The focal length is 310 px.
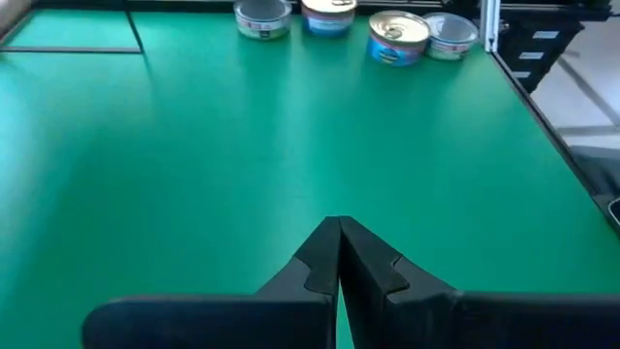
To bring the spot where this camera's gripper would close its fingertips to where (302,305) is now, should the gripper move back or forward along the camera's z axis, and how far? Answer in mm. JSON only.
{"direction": "back", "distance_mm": 75}

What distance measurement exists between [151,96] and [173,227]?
0.198m

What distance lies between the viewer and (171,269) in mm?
263

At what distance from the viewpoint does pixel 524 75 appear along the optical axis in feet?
2.276

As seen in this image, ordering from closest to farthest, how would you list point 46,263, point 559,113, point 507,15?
point 46,263
point 507,15
point 559,113

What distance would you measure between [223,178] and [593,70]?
296.8cm

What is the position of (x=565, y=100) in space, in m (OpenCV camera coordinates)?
(1.638, -0.505, 2.011)

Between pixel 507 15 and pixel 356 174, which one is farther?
pixel 507 15

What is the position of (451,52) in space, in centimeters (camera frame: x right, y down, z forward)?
(21.1, -19.0, 47.3)

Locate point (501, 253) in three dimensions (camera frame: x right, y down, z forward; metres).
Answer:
(0.174, 0.070, 0.288)

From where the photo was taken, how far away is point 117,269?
26.0 cm

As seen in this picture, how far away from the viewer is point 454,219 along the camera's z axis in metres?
0.308

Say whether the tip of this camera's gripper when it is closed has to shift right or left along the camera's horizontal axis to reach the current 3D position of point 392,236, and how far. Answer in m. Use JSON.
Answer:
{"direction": "right", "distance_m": 0.065}

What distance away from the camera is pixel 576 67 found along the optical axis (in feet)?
7.423

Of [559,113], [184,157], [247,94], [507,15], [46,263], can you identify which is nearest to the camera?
[46,263]

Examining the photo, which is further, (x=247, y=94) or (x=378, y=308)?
(x=247, y=94)

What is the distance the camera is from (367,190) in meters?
0.324

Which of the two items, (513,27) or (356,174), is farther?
(513,27)

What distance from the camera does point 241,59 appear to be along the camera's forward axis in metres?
0.451

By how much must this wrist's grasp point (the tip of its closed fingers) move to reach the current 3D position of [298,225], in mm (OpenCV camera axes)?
(-23, 25, 186)

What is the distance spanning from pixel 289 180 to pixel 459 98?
0.271 m

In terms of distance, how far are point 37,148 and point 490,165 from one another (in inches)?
19.65

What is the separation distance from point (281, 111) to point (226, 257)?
19.4 cm

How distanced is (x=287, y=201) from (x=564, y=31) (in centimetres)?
68.2

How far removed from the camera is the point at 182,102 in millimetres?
390

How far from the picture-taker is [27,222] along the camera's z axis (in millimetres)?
282

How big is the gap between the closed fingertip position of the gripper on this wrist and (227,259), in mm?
189
